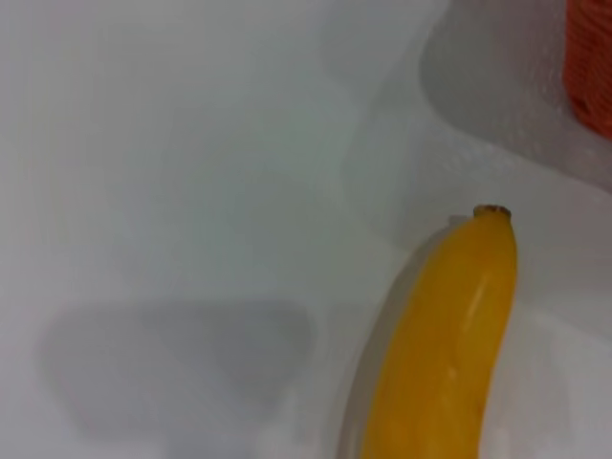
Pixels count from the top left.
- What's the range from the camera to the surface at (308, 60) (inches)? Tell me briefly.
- Depth: 11.4 in.
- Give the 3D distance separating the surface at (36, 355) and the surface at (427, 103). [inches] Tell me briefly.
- Roughly 8.2 in.
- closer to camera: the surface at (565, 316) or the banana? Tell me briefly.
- The closer one is the banana.
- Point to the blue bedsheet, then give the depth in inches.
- I can't answer that: there isn't a blue bedsheet in the photo.
